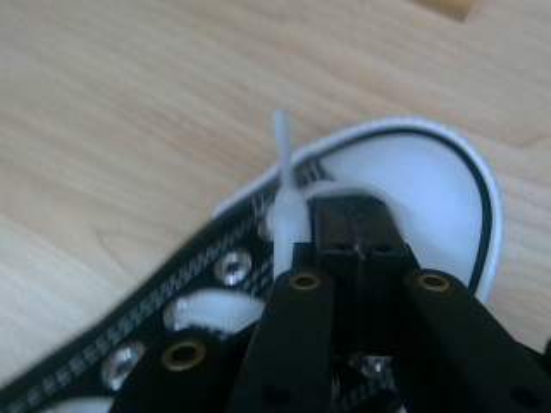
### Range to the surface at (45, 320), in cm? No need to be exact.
15 cm.

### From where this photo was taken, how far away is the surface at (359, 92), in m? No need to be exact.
0.17 m.

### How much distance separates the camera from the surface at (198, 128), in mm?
169 mm.

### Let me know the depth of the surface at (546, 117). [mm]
161 mm.

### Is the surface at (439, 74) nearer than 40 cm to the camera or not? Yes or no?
Yes.

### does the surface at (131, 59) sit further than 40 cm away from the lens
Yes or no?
No.

